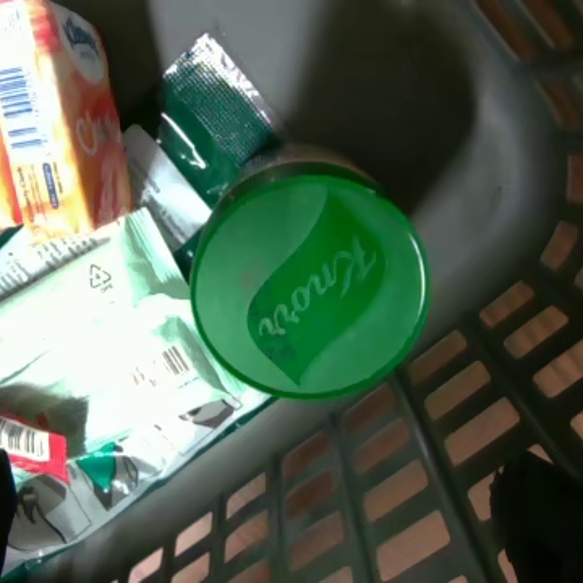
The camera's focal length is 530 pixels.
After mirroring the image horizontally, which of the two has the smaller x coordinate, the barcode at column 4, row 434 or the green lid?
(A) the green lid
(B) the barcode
A

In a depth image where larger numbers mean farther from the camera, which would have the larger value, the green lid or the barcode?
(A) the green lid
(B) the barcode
B

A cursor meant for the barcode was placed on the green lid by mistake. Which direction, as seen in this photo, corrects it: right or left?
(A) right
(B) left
B

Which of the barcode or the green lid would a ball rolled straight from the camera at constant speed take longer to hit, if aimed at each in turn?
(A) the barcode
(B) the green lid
A

